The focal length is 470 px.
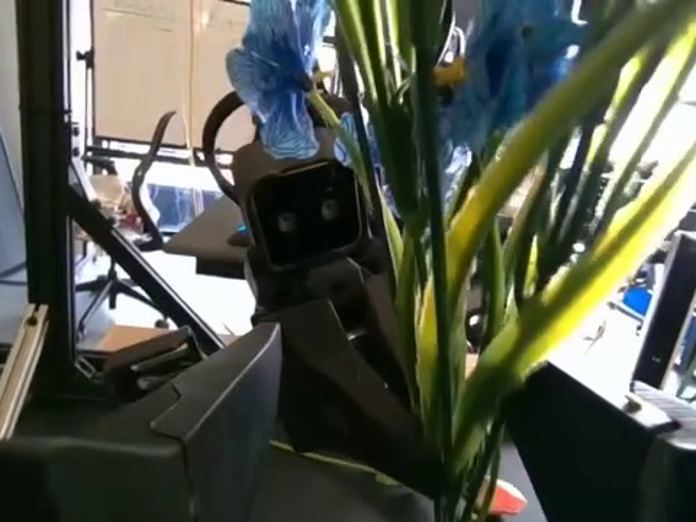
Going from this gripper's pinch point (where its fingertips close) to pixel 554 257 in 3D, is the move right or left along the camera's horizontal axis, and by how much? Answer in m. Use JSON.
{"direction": "right", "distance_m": 0.031}

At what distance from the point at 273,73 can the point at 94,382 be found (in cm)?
51.4

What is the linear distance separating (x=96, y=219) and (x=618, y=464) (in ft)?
1.720

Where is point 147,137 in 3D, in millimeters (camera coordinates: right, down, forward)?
(-1344, -830, 3144)

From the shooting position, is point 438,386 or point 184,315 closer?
point 438,386

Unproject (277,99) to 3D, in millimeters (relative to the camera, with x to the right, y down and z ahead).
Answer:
(-20, -47, 136)

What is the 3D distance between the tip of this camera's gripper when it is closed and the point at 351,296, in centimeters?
7.7

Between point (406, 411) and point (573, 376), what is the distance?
6.3 cm

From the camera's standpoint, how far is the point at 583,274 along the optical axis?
87mm

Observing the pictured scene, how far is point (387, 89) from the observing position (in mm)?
98

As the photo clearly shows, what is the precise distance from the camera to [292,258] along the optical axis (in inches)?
7.47

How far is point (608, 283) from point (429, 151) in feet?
0.137

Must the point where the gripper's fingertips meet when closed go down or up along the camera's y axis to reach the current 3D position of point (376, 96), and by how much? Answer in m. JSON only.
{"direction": "up", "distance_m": 0.053}

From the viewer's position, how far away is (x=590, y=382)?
0.241ft

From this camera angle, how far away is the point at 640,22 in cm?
7.5

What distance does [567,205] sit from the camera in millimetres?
92

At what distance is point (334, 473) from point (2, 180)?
345.3cm

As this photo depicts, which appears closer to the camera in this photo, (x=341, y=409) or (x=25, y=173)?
(x=341, y=409)

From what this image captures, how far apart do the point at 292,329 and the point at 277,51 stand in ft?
0.285

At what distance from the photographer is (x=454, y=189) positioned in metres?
0.099

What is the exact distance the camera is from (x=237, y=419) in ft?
0.245

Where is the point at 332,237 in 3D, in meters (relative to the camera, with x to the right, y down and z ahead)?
(-0.006, -0.010, 0.191)

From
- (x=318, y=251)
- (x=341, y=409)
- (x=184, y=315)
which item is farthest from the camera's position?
(x=184, y=315)

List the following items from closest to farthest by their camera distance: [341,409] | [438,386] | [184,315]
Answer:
1. [438,386]
2. [341,409]
3. [184,315]

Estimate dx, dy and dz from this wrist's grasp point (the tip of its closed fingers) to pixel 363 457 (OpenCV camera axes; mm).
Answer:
(-7, 37, 25)

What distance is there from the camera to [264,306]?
0.191 metres

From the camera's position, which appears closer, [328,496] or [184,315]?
[328,496]
